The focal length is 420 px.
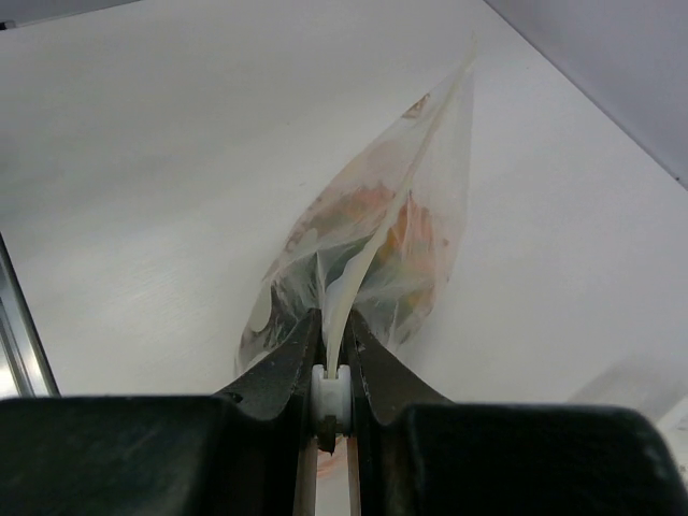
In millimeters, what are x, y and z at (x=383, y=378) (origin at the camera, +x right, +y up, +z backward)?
(8, -24, -87)

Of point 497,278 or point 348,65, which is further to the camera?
point 348,65

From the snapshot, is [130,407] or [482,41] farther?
[482,41]

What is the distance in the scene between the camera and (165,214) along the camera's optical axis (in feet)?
1.350

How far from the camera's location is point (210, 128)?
18.34 inches

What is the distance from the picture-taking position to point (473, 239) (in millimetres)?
448

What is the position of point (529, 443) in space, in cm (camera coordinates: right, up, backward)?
(1.4, -1.4, -3.2)

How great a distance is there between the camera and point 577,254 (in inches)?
18.03

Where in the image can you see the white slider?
(331, 392)

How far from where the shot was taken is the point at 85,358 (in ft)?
1.125

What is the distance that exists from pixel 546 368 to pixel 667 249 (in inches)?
9.05

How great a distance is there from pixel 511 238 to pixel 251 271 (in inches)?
10.91

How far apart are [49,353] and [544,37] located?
0.728m

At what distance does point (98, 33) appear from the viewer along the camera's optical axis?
0.507m

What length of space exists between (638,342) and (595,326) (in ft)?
0.151

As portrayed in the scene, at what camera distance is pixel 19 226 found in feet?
1.266

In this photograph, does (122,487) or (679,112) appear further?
(679,112)

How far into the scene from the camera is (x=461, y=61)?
574 millimetres
